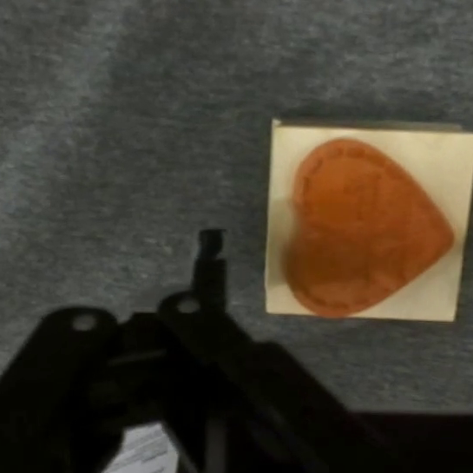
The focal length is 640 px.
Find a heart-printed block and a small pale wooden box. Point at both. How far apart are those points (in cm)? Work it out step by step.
Heart-printed block: pixel (371, 234), depth ≈ 16.7 cm
Small pale wooden box: pixel (432, 149), depth ≈ 16.3 cm
Gap in the image plane ≈ 2.7 cm
Depth gap = 16.7 - 16.3 = 0.4 cm
Distance = √(gap in the image plane² + depth gap²) = √(2.7² + 0.4²) = 2.7 cm
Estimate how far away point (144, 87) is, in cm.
17.5
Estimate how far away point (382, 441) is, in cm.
8.0
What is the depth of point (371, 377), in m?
0.200
